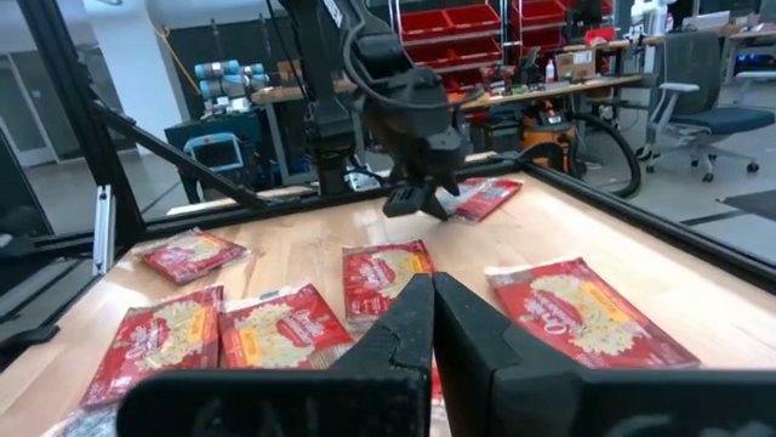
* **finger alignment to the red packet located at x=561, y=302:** right 0.147 m, down 0.142 m
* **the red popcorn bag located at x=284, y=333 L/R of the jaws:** left
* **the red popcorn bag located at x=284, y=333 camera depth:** 0.362 m
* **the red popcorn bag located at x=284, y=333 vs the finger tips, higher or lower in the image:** lower
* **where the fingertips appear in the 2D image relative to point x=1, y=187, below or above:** below
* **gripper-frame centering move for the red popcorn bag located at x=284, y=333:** left 0.110 m, down 0.170 m
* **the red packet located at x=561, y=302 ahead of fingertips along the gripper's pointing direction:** 0.214 m
